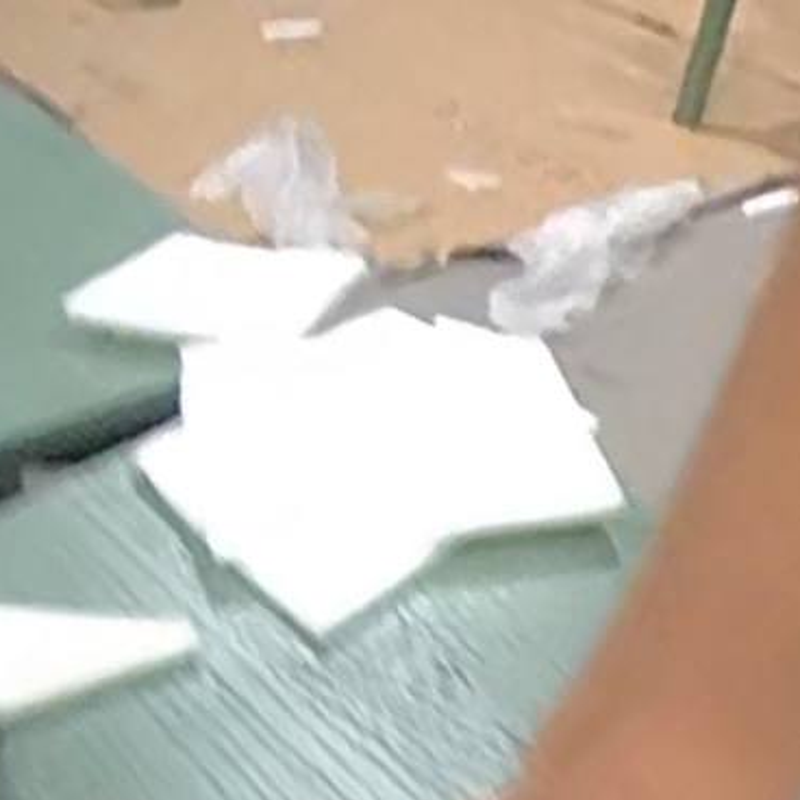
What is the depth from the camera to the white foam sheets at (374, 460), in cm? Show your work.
Edge pixels: (166, 234), (354, 619)
Physical size across the view ~ 17.9 cm
Size in the image = sqrt((354 - 166)**2 + (619 - 234)**2) = 428 px
Focal length ~ 1480 px
Depth = focal length * physical size / size in the image = 1480 * 17.9 / 428 = 61.9 cm
